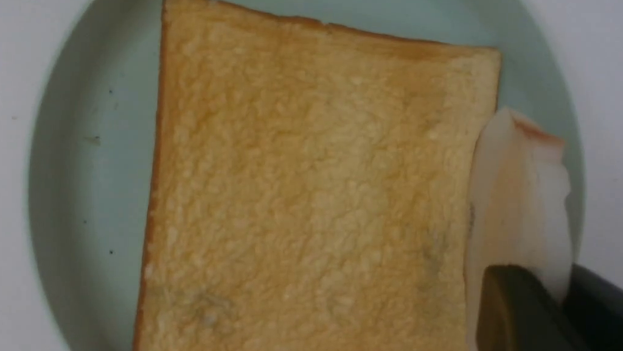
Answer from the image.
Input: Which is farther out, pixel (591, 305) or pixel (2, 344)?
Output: Pixel (2, 344) is further away.
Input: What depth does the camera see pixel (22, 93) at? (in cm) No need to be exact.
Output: 18 cm or so.
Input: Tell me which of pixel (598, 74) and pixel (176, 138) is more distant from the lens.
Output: Pixel (598, 74) is further.
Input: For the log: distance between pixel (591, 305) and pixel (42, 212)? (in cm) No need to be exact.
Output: It comes to 15 cm.
